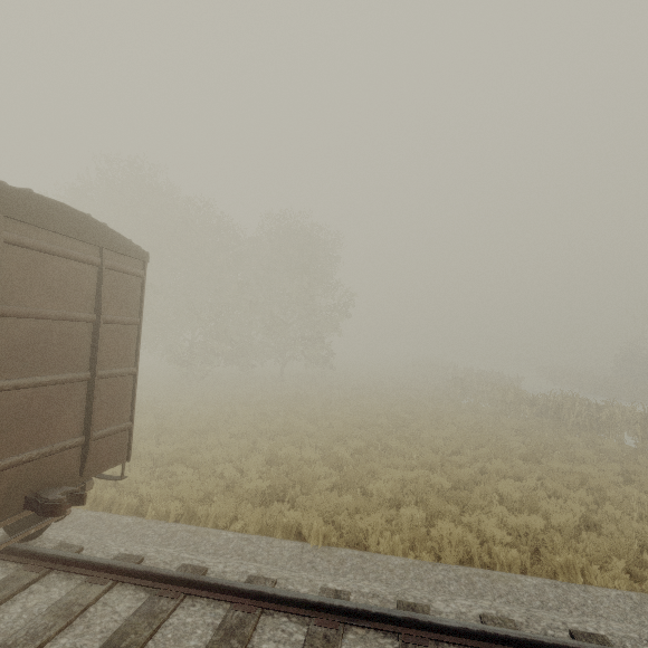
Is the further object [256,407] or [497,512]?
[256,407]

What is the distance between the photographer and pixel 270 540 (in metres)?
6.42

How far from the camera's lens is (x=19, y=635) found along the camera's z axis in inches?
160

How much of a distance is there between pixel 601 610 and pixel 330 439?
355 inches

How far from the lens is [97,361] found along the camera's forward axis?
5.46 metres

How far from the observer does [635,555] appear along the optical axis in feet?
21.8

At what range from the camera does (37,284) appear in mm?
4636

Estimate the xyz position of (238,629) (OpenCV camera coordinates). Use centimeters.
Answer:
(-97, 351, 420)

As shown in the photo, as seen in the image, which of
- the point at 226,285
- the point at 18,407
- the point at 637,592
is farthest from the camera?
the point at 226,285

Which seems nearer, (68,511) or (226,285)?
(68,511)

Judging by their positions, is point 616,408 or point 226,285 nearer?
point 616,408

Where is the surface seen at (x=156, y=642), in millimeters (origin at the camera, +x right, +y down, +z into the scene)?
(-1836, 3520, 4068)

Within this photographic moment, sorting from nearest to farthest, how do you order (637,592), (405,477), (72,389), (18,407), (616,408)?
(18,407) → (72,389) → (637,592) → (405,477) → (616,408)

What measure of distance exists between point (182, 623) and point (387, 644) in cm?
240

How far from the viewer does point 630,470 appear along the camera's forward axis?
10978 millimetres

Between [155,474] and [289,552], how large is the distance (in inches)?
217

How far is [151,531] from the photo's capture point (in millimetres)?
6562

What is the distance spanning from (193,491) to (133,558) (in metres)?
2.74

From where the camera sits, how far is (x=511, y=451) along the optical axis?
1267 centimetres

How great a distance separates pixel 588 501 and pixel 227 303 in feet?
77.7

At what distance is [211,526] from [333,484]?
3.51 metres
